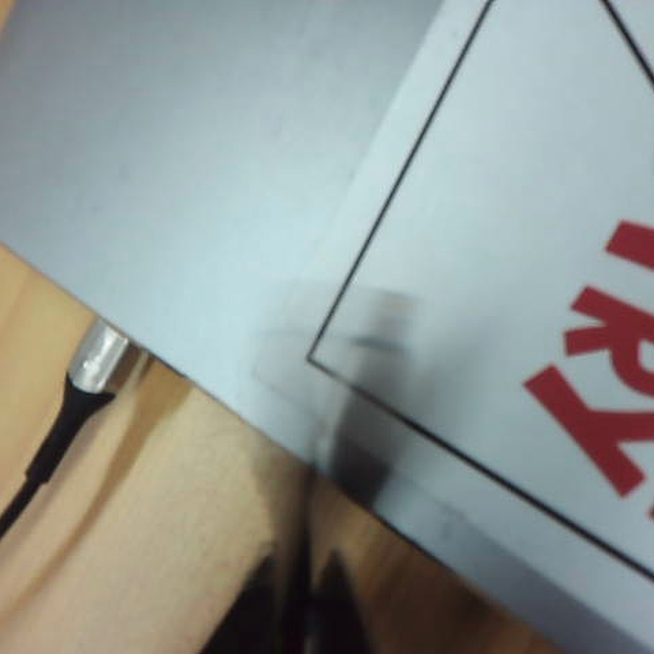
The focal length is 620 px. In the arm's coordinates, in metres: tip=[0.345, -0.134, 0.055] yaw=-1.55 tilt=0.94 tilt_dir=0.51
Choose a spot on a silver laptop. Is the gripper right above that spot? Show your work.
Silver laptop: at (458, 241)
Where the gripper would land: (367, 568)
Offset right in the image: about 0.029 m
Offset up in the image: about 0.048 m
Image right, in the arm's axes = (cos(yaw), sin(yaw)) = (cos(-1.55), sin(-1.55)) = (0.021, -1.000)
Image up, in the arm's axes = (-sin(yaw), cos(yaw)) = (1.000, 0.021)
Move = offset right * image right + offset up * image up = 0.029 * (0.021, -1.000) + 0.048 * (1.000, 0.021) = (0.049, -0.028) m
New position = tip + move = (0.345, -0.134) + (0.049, -0.028) = (0.394, -0.162) m
Distance to move = sqrt(0.049^2 + (-0.028)^2) = 0.056 m
Lined up (within 0.02 m)? 0.056 >= 0.02, so no
